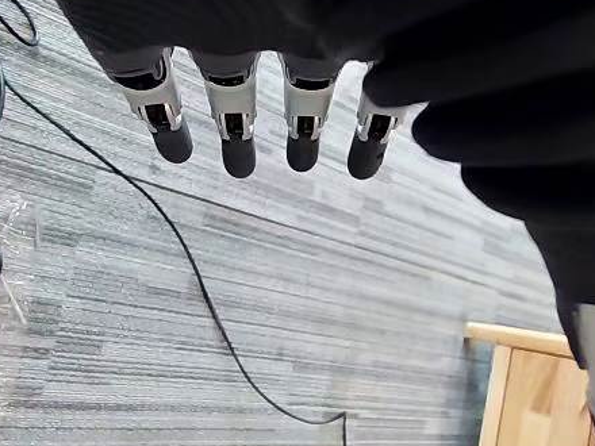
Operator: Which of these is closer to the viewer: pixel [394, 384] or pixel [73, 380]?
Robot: pixel [73, 380]
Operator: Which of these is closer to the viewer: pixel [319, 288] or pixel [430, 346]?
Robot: pixel [319, 288]
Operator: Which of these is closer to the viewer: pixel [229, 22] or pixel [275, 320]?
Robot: pixel [229, 22]
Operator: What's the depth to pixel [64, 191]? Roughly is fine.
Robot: 55 centimetres
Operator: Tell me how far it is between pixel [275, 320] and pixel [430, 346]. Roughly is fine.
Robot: 38 centimetres
